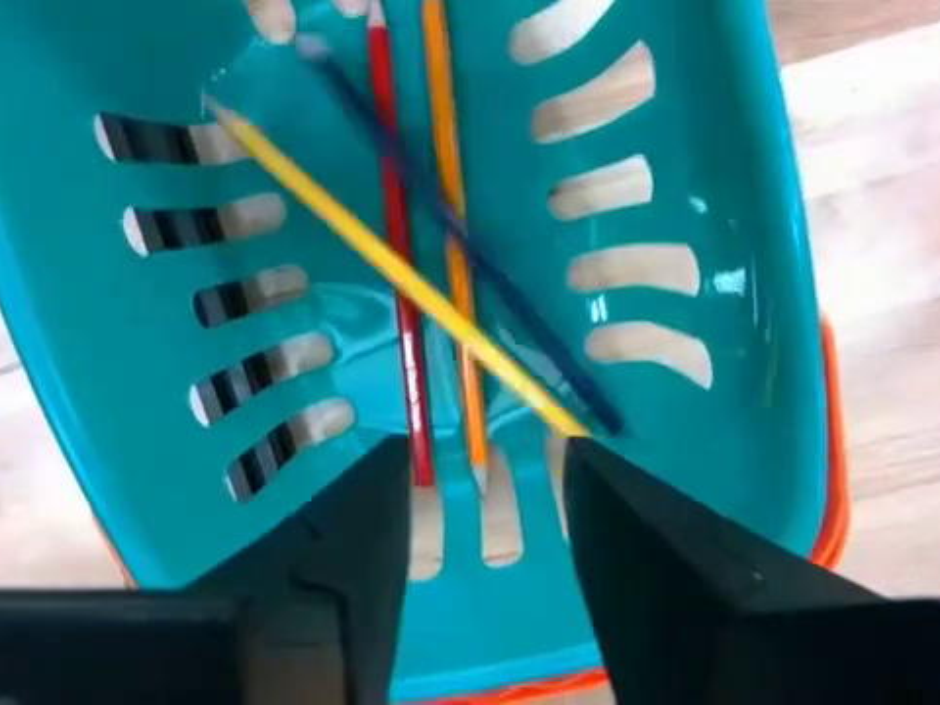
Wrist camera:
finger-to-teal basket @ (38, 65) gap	14.3cm
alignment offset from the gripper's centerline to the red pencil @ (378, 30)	Left by 3.1cm / up by 8.6cm
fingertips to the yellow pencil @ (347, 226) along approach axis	12.6cm
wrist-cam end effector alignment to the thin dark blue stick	Left by 5.3cm / up by 8.0cm
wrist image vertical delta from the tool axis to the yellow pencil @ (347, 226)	Up by 2.3cm
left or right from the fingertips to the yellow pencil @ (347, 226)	Left
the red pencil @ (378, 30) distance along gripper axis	13.5cm
